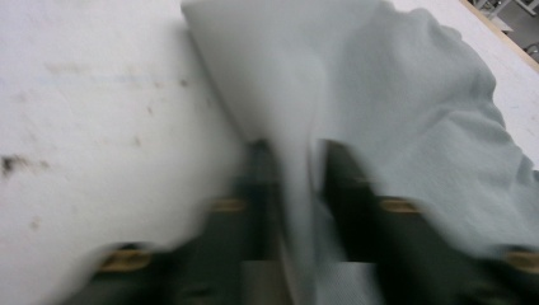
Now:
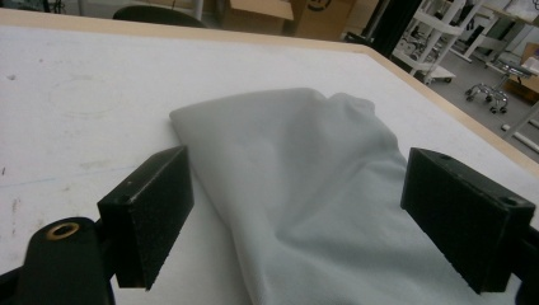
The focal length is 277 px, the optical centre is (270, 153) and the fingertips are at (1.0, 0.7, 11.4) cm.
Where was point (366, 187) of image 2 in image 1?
[448, 145]
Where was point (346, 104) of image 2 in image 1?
[431, 25]
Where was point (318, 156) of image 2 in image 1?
[387, 92]
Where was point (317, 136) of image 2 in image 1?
[388, 63]
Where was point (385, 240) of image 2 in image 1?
[474, 226]
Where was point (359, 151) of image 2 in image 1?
[444, 92]
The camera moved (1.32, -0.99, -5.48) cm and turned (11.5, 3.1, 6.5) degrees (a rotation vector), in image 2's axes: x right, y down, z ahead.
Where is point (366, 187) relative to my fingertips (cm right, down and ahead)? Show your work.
Same point in image 1: (448, 145)
Lens distortion: small
With the camera's turn undone = (448, 145) rotated by (-11.5, -3.1, -6.5) degrees = (430, 181)
Shift in x = 430 - 366 = 64 px
Pixels from centre = 430 - 270 = 160 px
Depth = (focal length * move right - pixels from centre * move ahead) / shift = (277 * 1.32 - 160 * (-5.48)) / 64 = (365.64 - (-876.8)) / 64 = 1242.44 / 64 = 19.4 cm
Right of the camera = (x - centre x) * depth / focal length = (366 - 270) * 19.4 / 277 = 6.7 cm
Down from the camera = (y - centre y) * depth / focal length = (187 - 153) * 19.4 / 277 = 2.4 cm
Offset = (right, down, depth) - fingertips = (6.7, 2.4, 19.4) - (1.0, 0.7, 11.4) = (5.7, 1.7, 8.0) cm
Would closing now pinch that exact spot? no
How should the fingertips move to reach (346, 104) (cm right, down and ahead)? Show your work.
Same point in image 1: (431, 25)
Lens distortion: small
With the camera's turn undone = (431, 25) rotated by (-11.5, -3.1, -6.5) degrees = (390, 75)
Shift in x = 390 - 346 = 44 px
Pixels from centre = 390 - 270 = 120 px
Depth = (focal length * move right - pixels from centre * move ahead) / shift = (277 * 1.32 - 120 * (-5.48)) / 44 = (365.64 - (-657.6)) / 44 = 1023.24 / 44 = 23.3 cm
Right of the camera = (x - centre x) * depth / focal length = (346 - 270) * 23.3 / 277 = 6.4 cm
Down from the camera = (y - centre y) * depth / focal length = (104 - 153) * 23.3 / 277 = -4.1 cm
Offset = (right, down, depth) - fingertips = (6.4, -4.1, 23.3) - (1.0, 0.7, 11.4) = (5.4, -4.8, 11.9) cm
Would closing now pinch that exact spot? no
